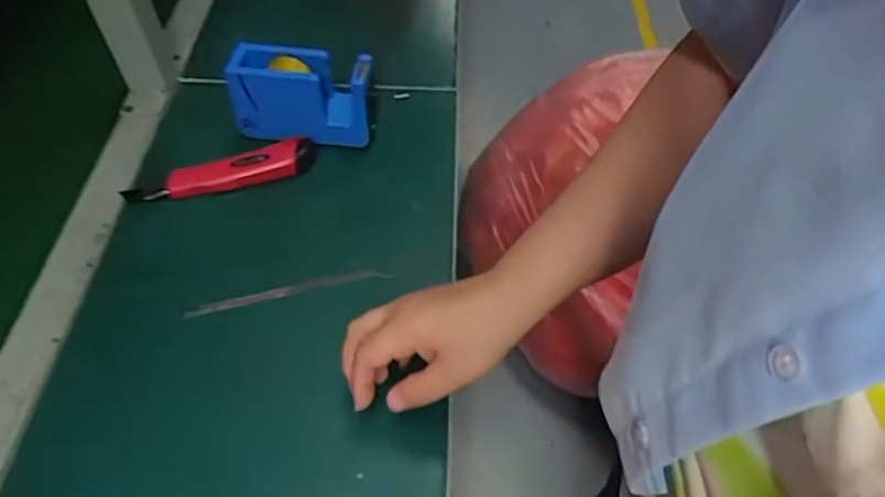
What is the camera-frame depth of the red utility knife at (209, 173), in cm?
59.5
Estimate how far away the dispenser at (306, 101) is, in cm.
61.5
